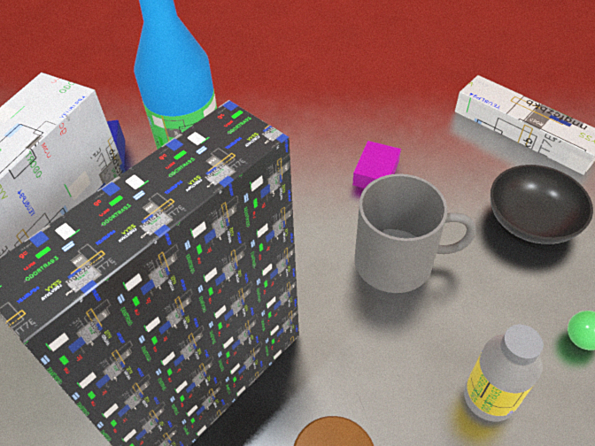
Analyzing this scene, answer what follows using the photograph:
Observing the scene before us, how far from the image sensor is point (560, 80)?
84.7cm

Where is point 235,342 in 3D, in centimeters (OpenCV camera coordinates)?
(-5.3, 10.2, 49.2)

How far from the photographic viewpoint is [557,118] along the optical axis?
0.747 meters

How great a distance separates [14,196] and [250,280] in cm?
20.7

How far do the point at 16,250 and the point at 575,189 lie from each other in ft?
1.981

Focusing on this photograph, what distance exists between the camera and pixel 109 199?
1.158 feet

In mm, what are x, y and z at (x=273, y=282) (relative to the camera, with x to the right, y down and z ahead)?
(-20, 50, 486)

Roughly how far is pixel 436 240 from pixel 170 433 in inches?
12.06

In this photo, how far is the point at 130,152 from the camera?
78.0cm

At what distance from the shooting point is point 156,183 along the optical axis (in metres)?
0.360

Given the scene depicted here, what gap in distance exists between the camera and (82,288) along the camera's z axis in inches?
12.36

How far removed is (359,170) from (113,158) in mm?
295

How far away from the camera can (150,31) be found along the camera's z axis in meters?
0.545

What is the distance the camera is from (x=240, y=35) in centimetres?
93.9

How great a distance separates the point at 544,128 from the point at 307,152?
301 mm

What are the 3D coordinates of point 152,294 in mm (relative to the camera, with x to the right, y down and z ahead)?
(-90, 44, 360)

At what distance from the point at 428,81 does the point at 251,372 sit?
1.691 ft

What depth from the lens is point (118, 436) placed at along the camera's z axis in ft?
1.389
